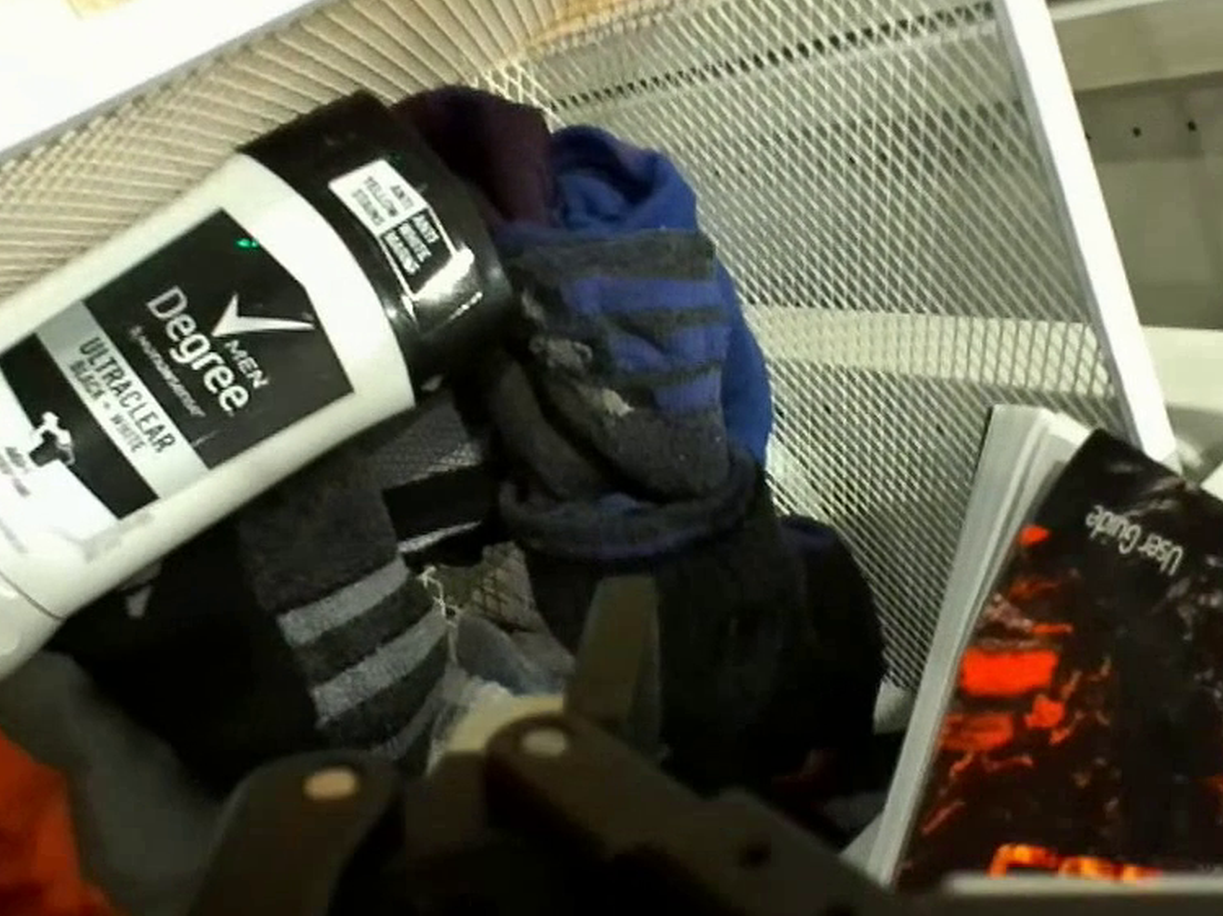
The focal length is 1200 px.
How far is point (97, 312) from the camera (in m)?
0.25
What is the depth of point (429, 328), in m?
0.27
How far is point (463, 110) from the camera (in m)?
0.32
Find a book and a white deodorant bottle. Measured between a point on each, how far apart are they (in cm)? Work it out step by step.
Book: at (1111, 758), depth ~ 25.2 cm
White deodorant bottle: at (2, 473), depth ~ 24.5 cm
Offset in the image plane ~ 23.7 cm
Depth offset = 25.2 - 24.5 = 0.7 cm
Total distance = sqrt(offset in the image plane**2 + depth offset**2) = sqrt(23.7**2 + 0.7**2) = 23.7 cm
